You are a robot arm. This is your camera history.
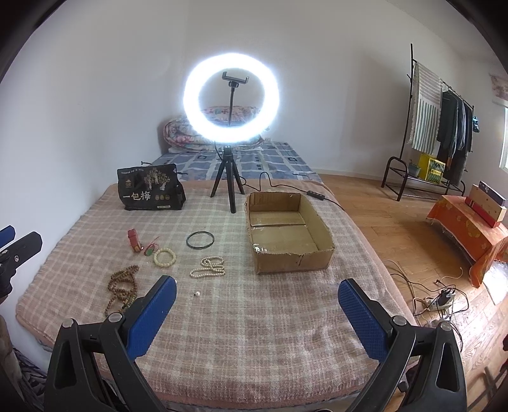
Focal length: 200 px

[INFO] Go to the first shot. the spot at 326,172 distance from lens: 1966 millimeters
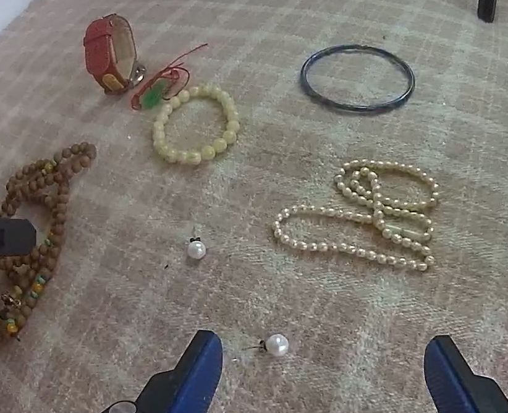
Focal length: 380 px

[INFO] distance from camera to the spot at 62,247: 196 millimeters
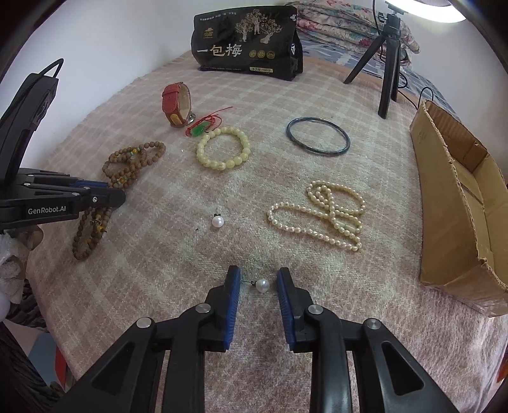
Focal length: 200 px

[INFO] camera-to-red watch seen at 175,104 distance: 175 millimeters
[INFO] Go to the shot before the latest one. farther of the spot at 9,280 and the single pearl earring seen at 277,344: the spot at 9,280
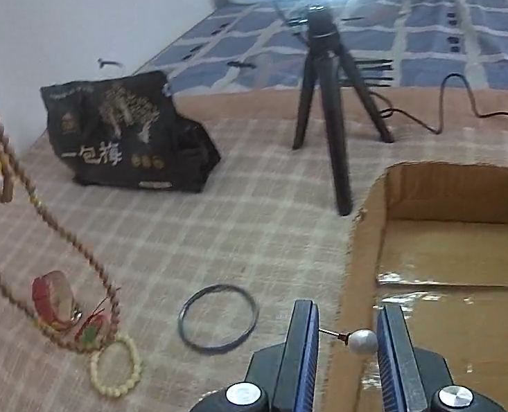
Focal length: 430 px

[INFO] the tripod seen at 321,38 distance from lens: 372 millimeters
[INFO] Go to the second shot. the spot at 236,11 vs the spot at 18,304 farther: the spot at 236,11
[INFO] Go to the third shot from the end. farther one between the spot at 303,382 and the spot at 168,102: the spot at 168,102
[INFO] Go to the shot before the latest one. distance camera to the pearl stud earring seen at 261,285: 119 millimeters
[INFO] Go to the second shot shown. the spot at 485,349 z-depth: 126 millimeters
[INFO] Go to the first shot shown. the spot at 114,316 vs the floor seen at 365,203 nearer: the spot at 114,316
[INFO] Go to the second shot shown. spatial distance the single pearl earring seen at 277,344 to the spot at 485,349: 87 millimeters
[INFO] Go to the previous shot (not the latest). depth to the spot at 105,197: 136 millimeters
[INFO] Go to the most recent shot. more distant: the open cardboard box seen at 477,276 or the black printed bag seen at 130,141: the black printed bag
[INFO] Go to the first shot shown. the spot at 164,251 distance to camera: 431 millimeters
